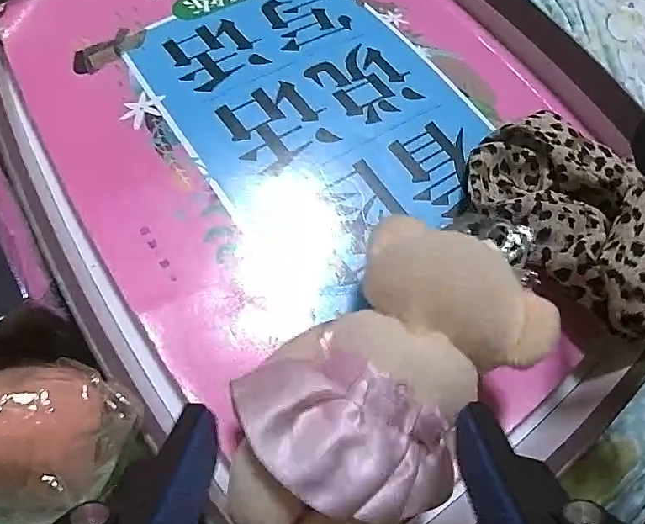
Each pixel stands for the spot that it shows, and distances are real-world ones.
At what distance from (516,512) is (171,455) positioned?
6.5 cm

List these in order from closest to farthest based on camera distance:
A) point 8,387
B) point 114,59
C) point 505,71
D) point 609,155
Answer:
point 8,387
point 609,155
point 114,59
point 505,71

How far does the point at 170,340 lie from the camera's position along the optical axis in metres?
0.160

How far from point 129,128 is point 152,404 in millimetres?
108

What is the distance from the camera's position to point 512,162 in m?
0.175

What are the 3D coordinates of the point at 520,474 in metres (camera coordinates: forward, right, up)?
(0.085, 0.036, -0.039)

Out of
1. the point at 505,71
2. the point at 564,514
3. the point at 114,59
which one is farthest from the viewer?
the point at 505,71

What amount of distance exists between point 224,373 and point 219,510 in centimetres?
4.6

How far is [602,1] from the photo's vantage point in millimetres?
254

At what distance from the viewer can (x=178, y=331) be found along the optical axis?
16.1cm

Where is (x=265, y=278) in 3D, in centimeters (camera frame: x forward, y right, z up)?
(17.1, -1.9, -0.6)

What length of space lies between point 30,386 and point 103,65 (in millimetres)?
151

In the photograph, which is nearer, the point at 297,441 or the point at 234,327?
the point at 297,441

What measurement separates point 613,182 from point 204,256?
0.496 ft

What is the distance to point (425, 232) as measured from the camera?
0.146 m

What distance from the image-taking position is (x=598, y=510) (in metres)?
0.071

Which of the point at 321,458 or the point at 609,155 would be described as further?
the point at 609,155

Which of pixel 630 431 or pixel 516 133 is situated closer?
pixel 630 431

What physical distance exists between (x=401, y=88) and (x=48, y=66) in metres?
0.157

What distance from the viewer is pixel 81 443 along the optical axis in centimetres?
10.5

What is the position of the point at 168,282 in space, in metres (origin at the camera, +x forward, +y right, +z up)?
(0.167, -0.051, -0.007)

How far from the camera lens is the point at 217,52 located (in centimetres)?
20.8

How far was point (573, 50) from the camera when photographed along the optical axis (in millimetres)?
203
